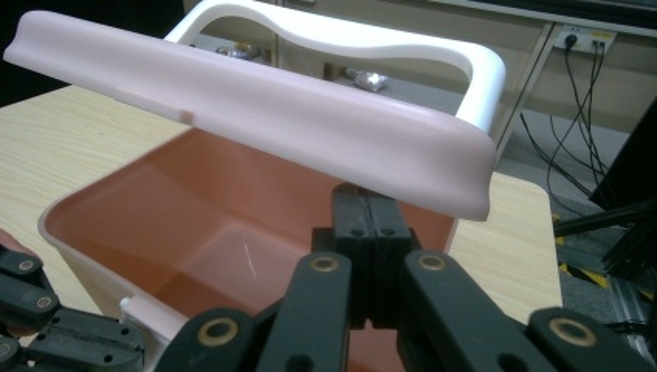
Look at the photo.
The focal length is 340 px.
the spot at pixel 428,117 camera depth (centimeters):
8
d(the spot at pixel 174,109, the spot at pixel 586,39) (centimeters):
156
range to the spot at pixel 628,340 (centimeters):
94
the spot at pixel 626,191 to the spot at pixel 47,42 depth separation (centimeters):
98
